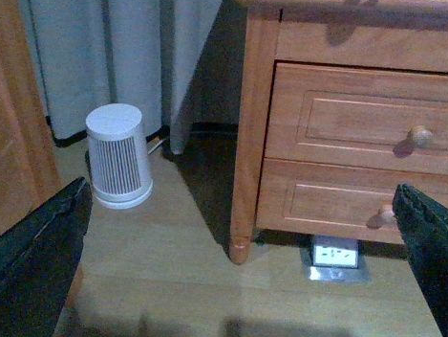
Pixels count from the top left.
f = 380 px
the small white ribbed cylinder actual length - 22.1 cm.
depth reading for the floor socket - 66.6 cm.
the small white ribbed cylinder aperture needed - 12.0 cm.
